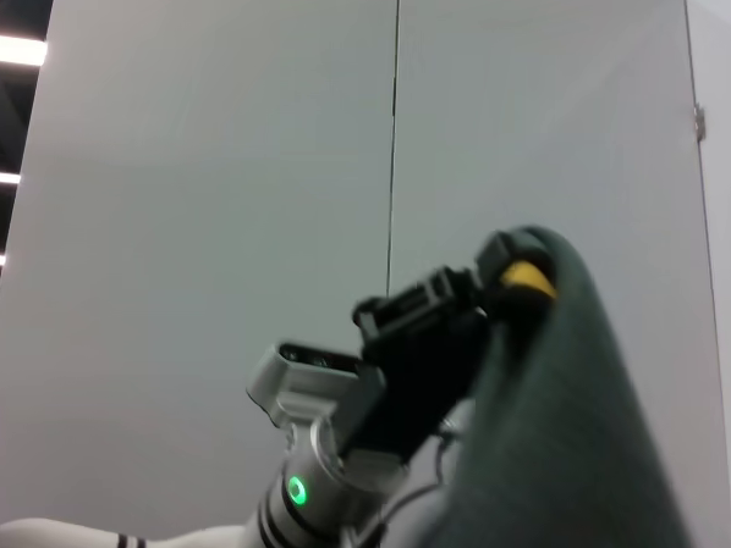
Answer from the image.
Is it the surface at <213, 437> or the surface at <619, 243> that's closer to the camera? surface at <213, 437>
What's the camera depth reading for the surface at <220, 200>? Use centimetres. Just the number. 82.1
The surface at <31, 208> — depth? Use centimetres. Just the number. 78.5
